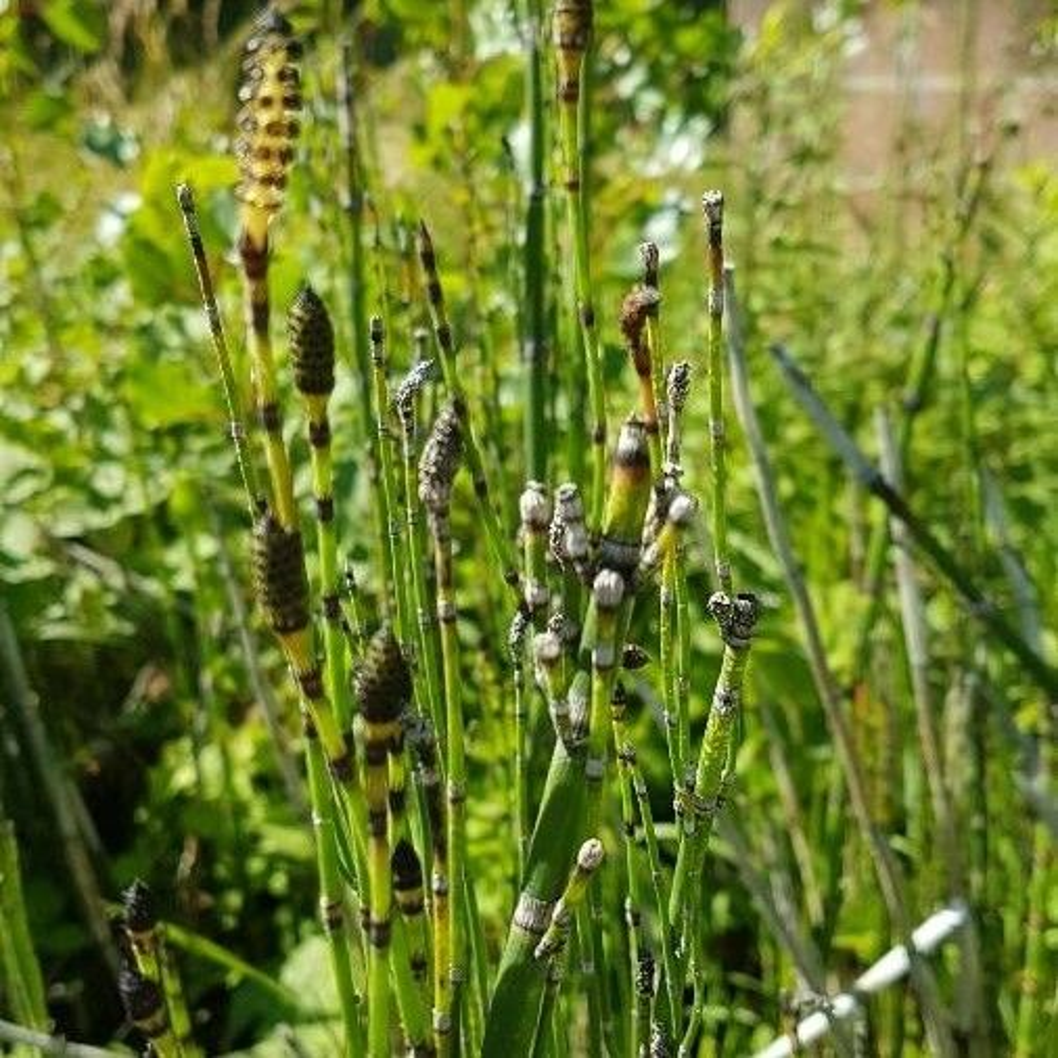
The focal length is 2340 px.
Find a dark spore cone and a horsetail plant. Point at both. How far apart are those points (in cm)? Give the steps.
Dark spore cone: at (281, 576), depth ≈ 32.4 cm
Horsetail plant: at (258, 214), depth ≈ 33.9 cm
Difference in the image plane ≈ 5.2 cm
Depth difference = 33.9 − 32.4 = 1.5 cm
Distance = √(difference in the image plane² + depth difference²) = √(5.2² + 1.5²) = 5.4 cm
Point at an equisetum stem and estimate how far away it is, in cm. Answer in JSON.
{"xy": [456, 762], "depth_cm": 39.4}
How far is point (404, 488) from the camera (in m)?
0.421
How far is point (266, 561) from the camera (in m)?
0.322
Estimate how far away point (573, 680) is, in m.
0.368
